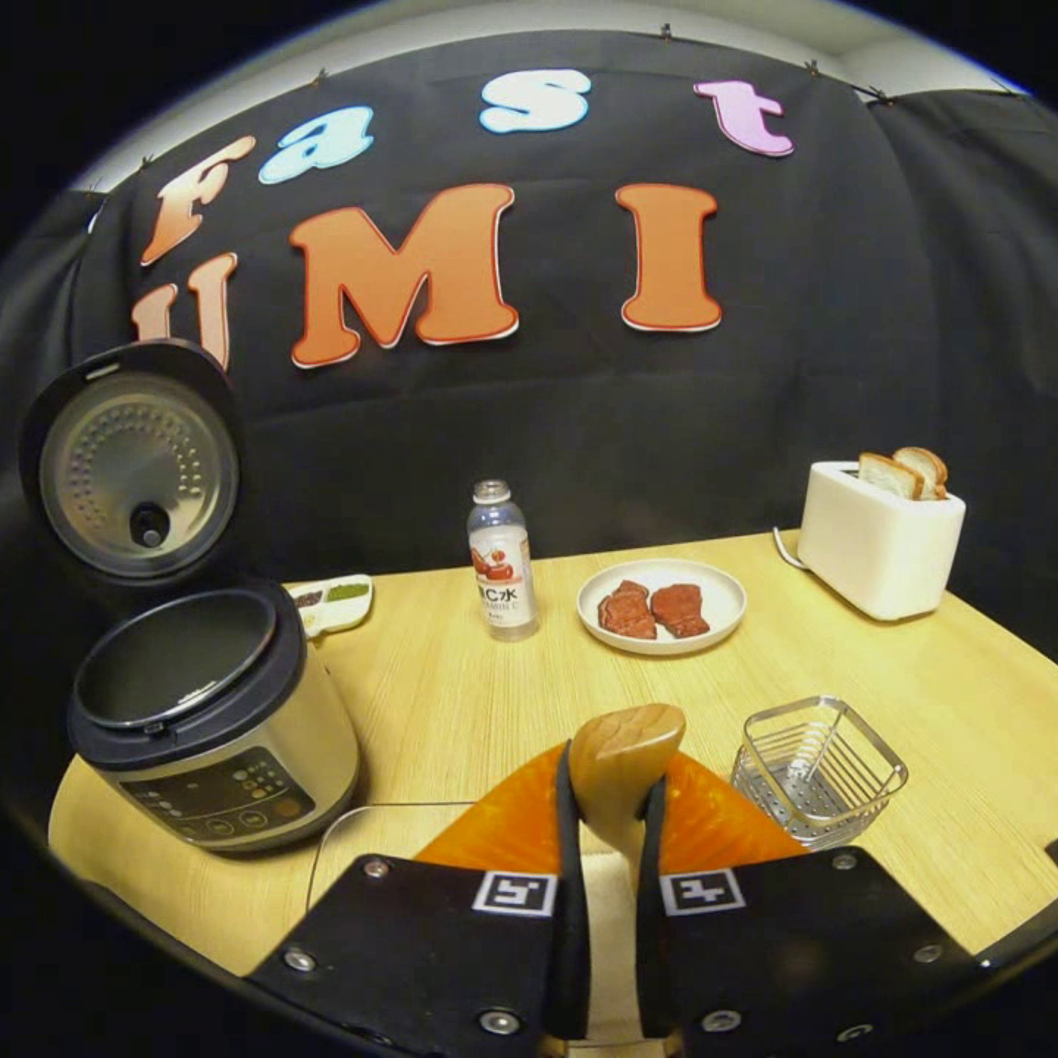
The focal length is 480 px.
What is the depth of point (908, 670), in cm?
38.9
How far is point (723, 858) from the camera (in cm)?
7.6
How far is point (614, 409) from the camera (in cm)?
68.6
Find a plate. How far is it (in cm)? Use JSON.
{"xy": [654, 570], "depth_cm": 63.7}
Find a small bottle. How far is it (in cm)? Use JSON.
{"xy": [498, 526], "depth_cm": 48.0}
